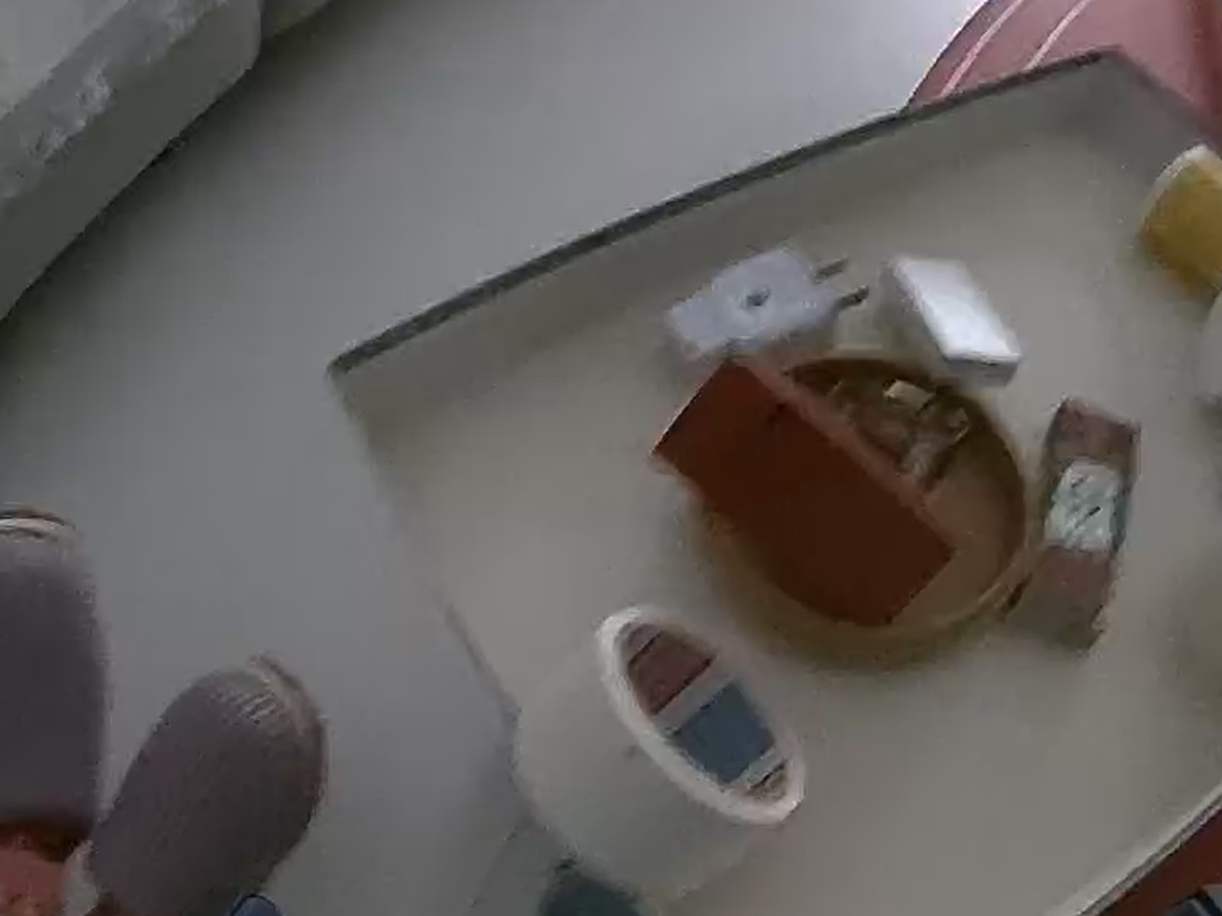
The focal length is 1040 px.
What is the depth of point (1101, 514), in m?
0.258
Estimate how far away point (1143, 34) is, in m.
0.384
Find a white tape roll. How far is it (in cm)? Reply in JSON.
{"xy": [648, 756], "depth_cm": 18.2}
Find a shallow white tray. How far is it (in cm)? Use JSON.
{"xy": [1004, 786], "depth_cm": 24.0}
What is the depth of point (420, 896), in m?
0.662
